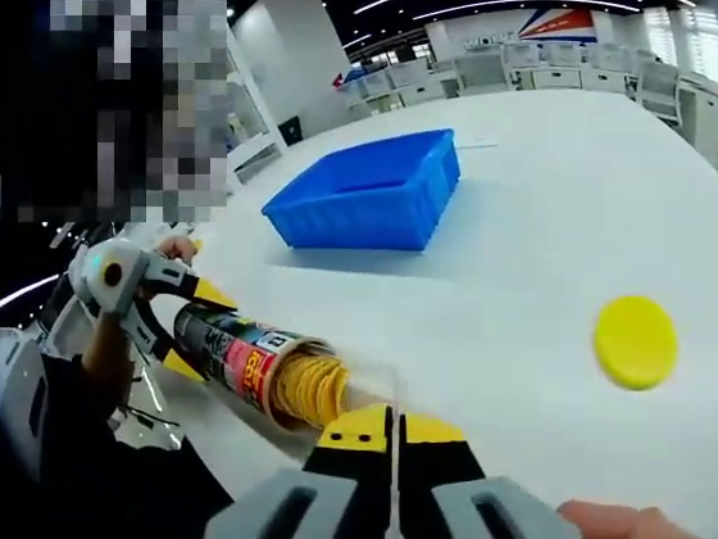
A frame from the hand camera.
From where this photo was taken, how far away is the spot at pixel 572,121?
14.4 inches

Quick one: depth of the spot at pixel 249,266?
16.7 inches

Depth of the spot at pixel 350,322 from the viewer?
9.4 inches

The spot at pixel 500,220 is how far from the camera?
9.8 inches

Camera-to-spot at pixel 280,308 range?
11.8 inches

